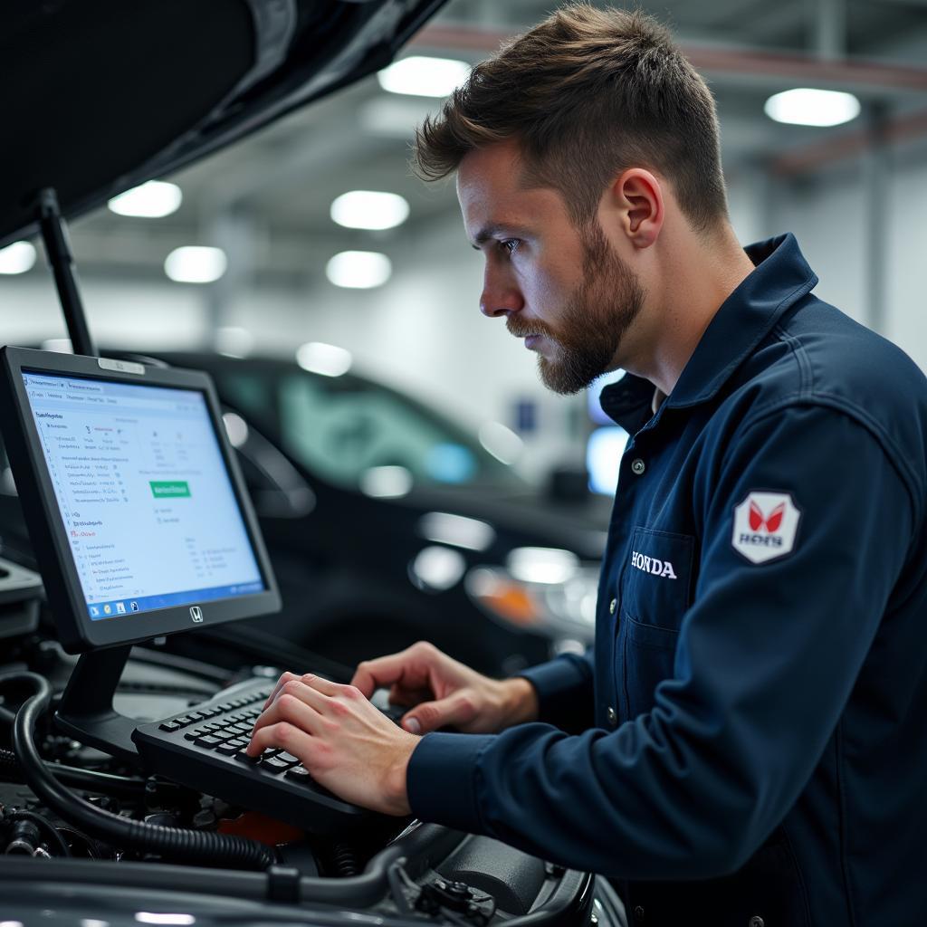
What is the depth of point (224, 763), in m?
1.114
